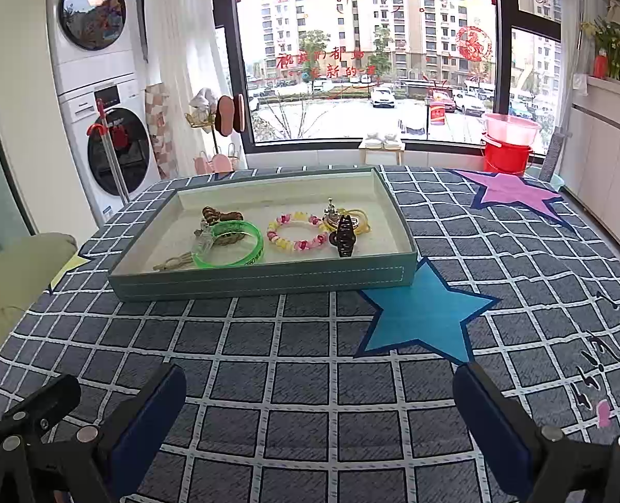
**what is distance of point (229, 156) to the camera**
78.3 inches

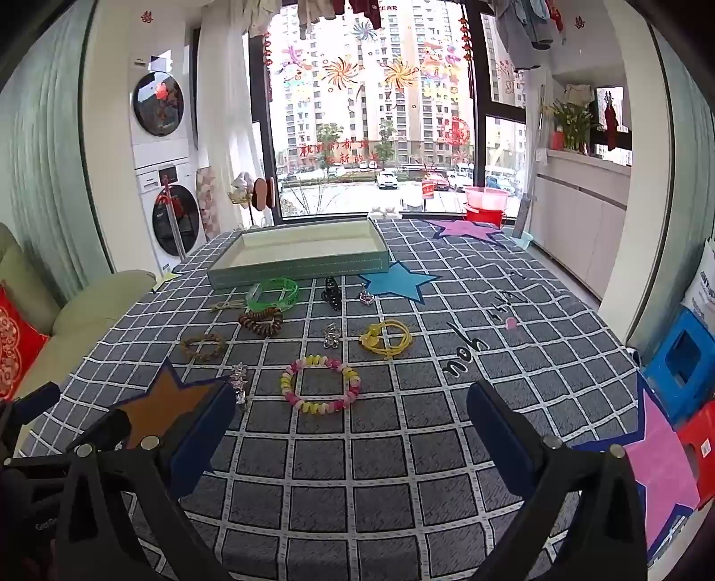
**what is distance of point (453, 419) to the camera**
7.6 inches

